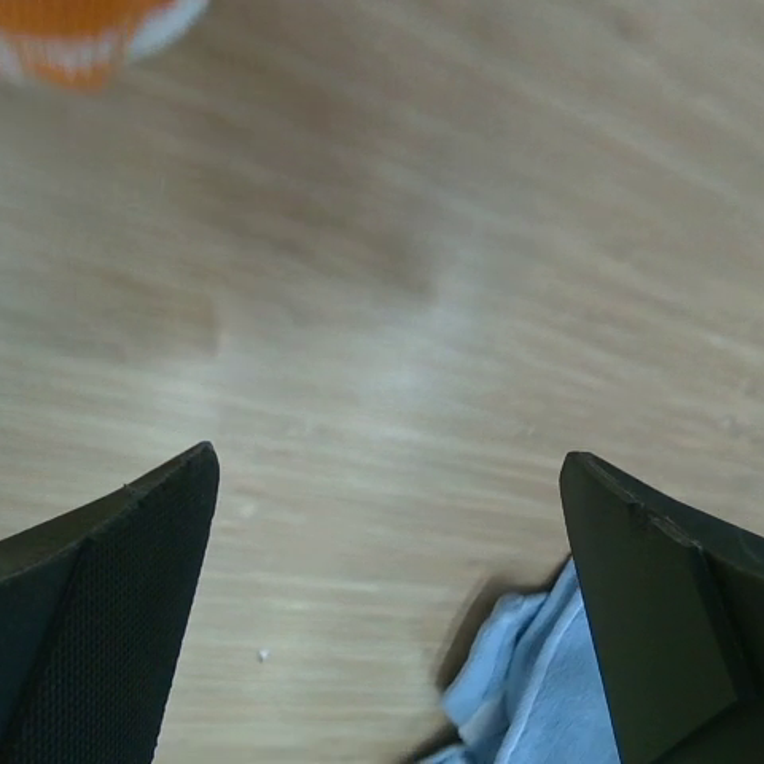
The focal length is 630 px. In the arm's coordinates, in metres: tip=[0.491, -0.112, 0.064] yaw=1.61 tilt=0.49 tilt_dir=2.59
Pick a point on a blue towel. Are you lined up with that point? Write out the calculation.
Blue towel: pixel (526, 701)
Where the gripper would land: (351, 376)
Error right in the image ~ 0.063 m
Error up in the image ~ -0.147 m
Image right, in the arm's axes = (cos(yaw), sin(yaw)) = (cos(1.61), sin(1.61)) = (-0.039, 0.999)
Image up, in the arm's axes = (-sin(yaw), cos(yaw)) = (-0.999, -0.039)
Move = error right * image right + error up * image up = 0.063 * (-0.039, 0.999) + (-0.147) * (-0.999, -0.039) = (0.144, 0.069) m
Goal = tip + move = (0.491, -0.112) + (0.144, 0.069) = (0.635, -0.043) m
Length of the move = sqrt(0.144**2 + 0.069**2) = 0.160 m
Lined up (within 0.02 m)? 0.160 >= 0.02, so no
